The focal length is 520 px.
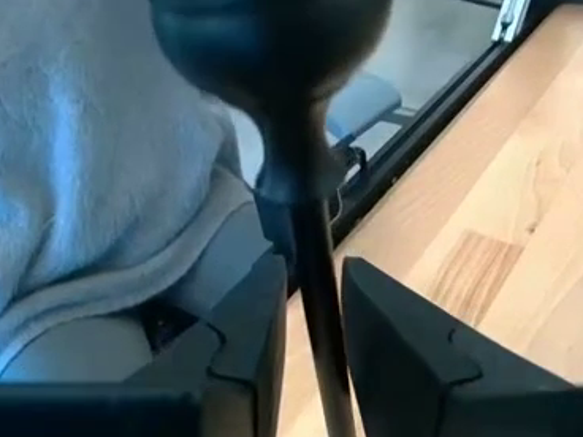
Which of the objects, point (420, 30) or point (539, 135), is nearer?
point (539, 135)

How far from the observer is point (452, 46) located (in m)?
0.505

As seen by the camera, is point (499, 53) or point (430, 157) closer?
point (430, 157)

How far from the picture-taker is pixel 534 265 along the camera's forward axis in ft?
0.945

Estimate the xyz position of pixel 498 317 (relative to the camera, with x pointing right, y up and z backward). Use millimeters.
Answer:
(104, -50, -266)

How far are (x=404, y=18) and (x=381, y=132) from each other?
251 millimetres

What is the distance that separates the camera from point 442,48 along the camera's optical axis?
1.674 ft

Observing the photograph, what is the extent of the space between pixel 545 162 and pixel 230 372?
346 millimetres

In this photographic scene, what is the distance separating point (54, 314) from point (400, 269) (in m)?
0.249

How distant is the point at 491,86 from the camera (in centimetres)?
44.2

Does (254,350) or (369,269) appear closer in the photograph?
(254,350)

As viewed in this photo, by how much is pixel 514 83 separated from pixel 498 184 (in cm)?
14.4

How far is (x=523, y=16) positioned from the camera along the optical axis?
497 mm

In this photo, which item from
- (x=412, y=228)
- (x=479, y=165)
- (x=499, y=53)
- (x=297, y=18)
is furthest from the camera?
(x=499, y=53)

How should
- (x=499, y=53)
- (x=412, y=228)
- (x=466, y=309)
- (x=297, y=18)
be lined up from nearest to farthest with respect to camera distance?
(x=297, y=18) → (x=466, y=309) → (x=412, y=228) → (x=499, y=53)

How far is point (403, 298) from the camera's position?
0.086m

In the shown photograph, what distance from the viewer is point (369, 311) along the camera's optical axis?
0.287 feet

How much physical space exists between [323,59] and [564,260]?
0.271 metres

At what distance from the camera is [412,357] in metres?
0.071

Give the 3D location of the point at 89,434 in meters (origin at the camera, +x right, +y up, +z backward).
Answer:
(-0.013, -0.014, -0.034)

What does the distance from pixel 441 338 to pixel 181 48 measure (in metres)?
0.051

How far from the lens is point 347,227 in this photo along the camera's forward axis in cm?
33.4

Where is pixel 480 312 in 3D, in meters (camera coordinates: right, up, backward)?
(0.097, -0.048, -0.271)
